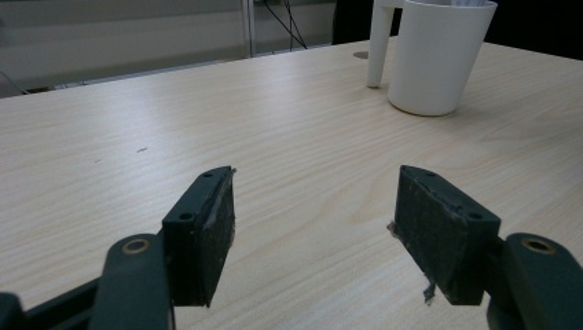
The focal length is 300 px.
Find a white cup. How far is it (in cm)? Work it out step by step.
Location: (442, 29)
Opposite edges: (396, 46), (473, 62)
Span in pixels = sqrt((473 - 396)^2 + (62 - 46)^2) = 79 px
True span ≈ 6.8 cm
Depth = focal length * true span / span in pixels = 300 * 6.8 / 79 = 25.8 cm
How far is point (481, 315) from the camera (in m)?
0.122
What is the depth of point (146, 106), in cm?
30.7
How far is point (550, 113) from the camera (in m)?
0.302
